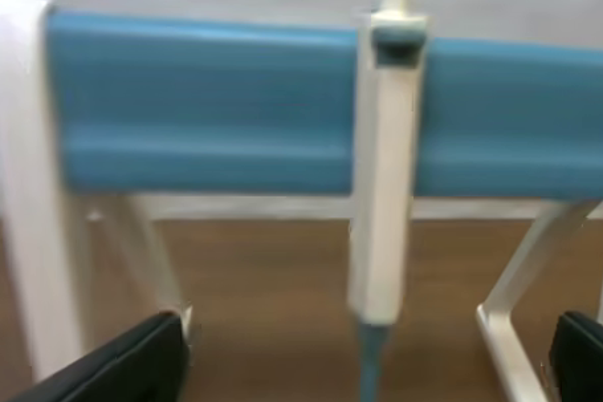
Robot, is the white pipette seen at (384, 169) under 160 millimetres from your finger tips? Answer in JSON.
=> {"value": true}
